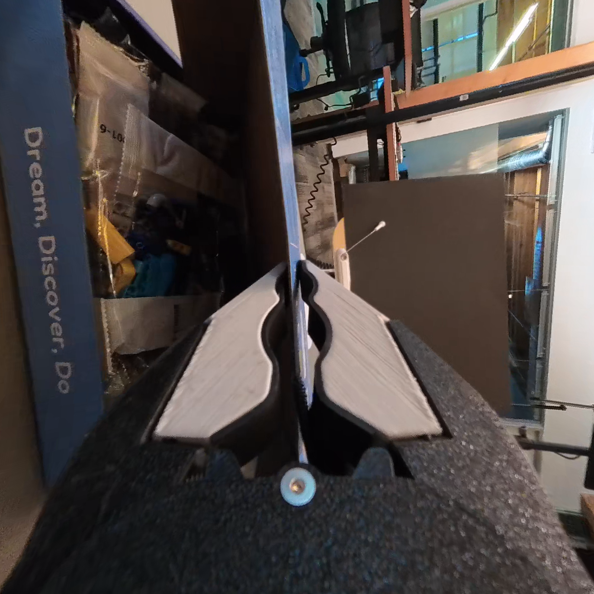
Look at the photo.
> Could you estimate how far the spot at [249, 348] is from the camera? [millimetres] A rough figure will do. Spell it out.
Eighty-five millimetres
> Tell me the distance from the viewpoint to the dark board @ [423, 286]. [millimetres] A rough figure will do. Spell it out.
Five hundred twenty-five millimetres
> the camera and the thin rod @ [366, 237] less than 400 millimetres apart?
No
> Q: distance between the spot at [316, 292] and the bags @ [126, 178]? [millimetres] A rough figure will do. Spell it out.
One hundred seventy millimetres
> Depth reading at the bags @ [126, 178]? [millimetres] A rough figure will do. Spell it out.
Two hundred two millimetres
